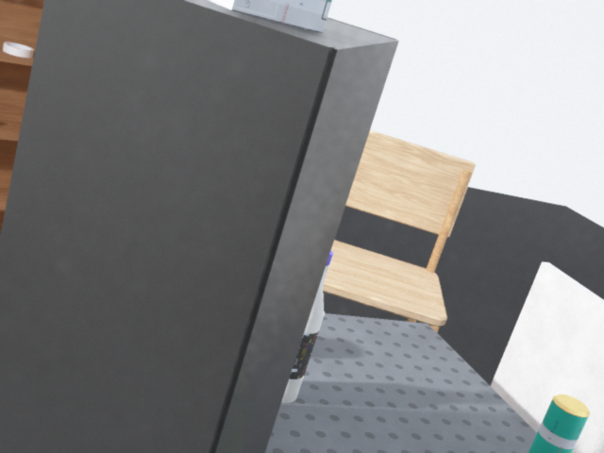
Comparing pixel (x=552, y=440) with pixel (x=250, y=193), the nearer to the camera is pixel (x=250, y=193).
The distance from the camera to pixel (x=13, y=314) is 58.6 centimetres.
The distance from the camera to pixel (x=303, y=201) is 57.7 centimetres.
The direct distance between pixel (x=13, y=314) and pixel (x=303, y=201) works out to 23.1 centimetres.
